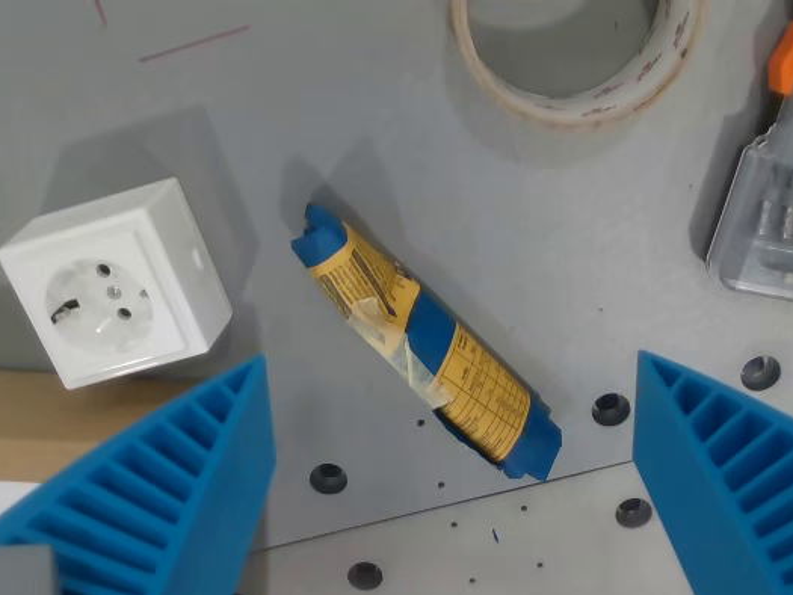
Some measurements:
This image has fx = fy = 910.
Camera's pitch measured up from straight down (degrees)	21 deg
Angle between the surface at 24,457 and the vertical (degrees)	88 deg
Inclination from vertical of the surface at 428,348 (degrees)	42 deg
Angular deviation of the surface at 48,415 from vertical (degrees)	3 deg
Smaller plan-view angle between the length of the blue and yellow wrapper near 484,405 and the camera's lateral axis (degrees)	45 deg
